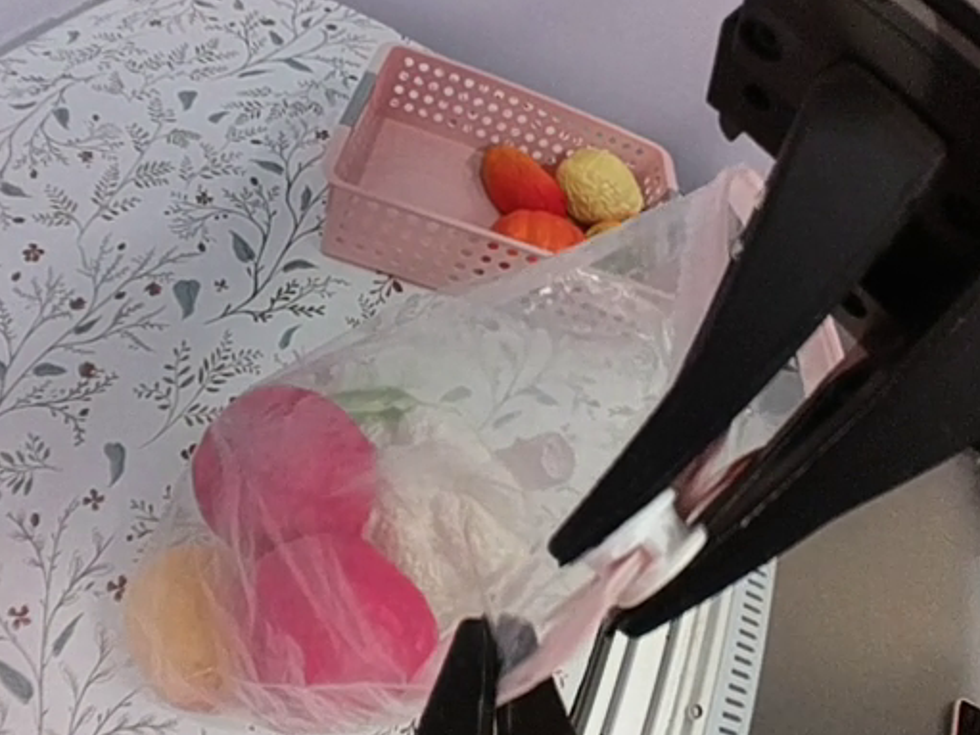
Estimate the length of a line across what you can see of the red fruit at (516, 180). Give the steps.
Real size: about 6.7 cm
Endpoints: (481, 179), (554, 182)
Size in the image = sqrt((554 - 481)^2 + (182 - 179)^2) = 73 px
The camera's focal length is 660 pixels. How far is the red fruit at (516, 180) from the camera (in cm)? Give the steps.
Distance from the camera = focal length * real size / size in the image = 660 * 6.7 / 73 = 60.6 cm
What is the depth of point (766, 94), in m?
0.108
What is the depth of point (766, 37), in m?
0.091
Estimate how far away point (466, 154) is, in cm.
62.1
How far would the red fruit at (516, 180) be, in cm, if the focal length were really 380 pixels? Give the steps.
Distance from the camera = focal length * real size / size in the image = 380 * 6.7 / 73 = 34.9 cm
